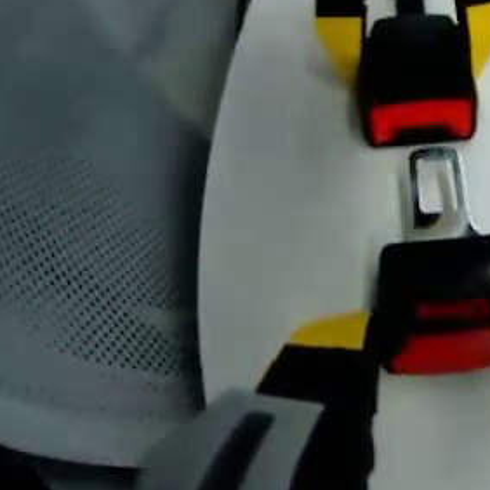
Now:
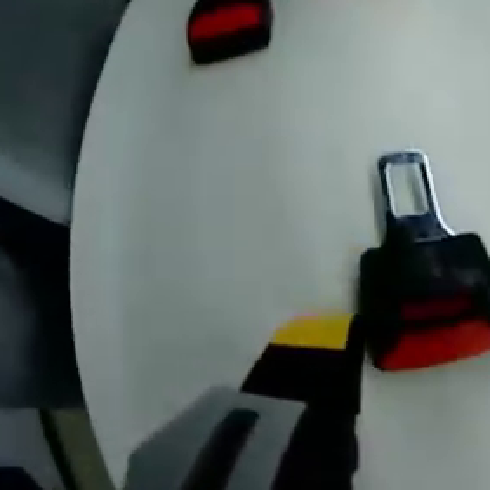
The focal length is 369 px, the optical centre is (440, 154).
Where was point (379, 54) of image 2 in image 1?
out of view
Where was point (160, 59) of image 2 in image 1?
[317, 232]
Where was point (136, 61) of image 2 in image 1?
[267, 224]
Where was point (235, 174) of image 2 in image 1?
out of view
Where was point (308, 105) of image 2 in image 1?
out of view
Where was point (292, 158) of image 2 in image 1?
out of view
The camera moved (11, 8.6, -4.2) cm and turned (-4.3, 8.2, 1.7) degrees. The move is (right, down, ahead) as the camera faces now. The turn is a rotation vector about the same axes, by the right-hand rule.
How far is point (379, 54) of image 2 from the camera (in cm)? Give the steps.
In image 1: out of view, so can't triangulate
Depth ≈ 20.3 cm
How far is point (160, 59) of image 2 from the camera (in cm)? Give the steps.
In image 1: (317, 232)
Lens distortion: too large to triangulate
Depth ≈ 18.3 cm
